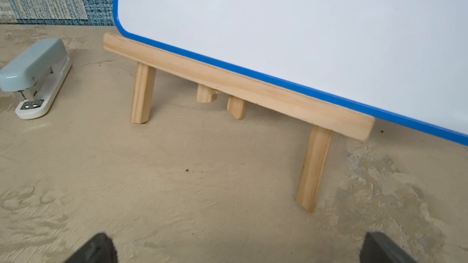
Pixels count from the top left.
Q1. Sideways, where's the stapler at (34, 73) compared to the fingertips?
[A] 213 mm to the right
[B] 213 mm to the left
A1. B

Q2. Give me the side offset to the wooden easel at (330, 117), measured from the fingertips.
[A] 56 mm to the right
[B] 56 mm to the left
A2. A

Q3. How far is the wooden easel at (330, 117) from the tool's pointing line, up or down, in the wrist camera image in mm?
A3. 5 mm up.

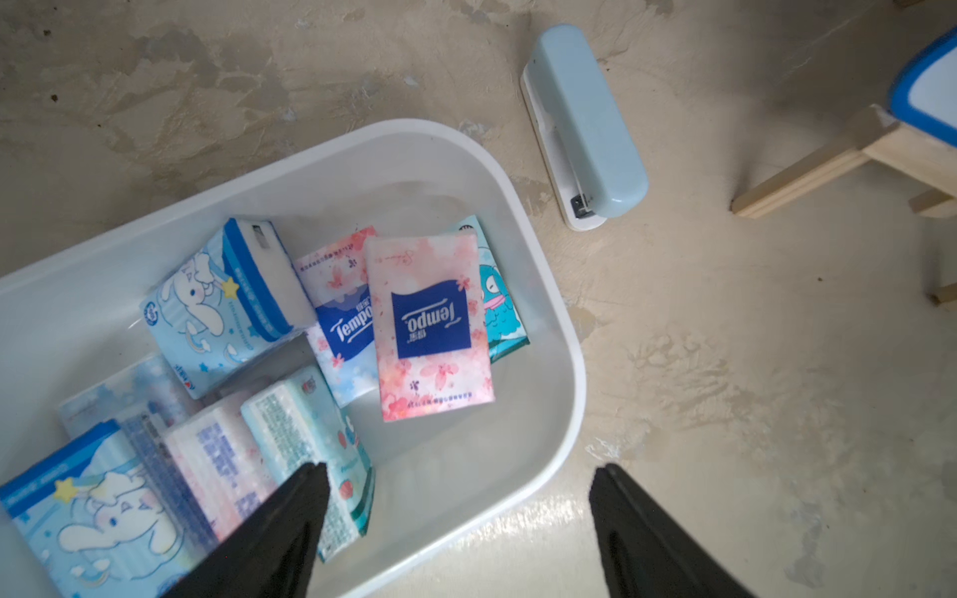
Q4. Sideways, where's the blue label at (433, 310) compared to the fingertips in mm?
A4. 13 mm to the left.

Q5. Give me the side offset to the tissue packet at (300, 426), measured from the fingertips.
[A] 69 mm to the right
[B] 69 mm to the left
A5. B

Q6. How far is the blue label at (433, 310) from the tool's pointing line, up or down, in the wrist camera image in mm?
A6. 12 mm up.

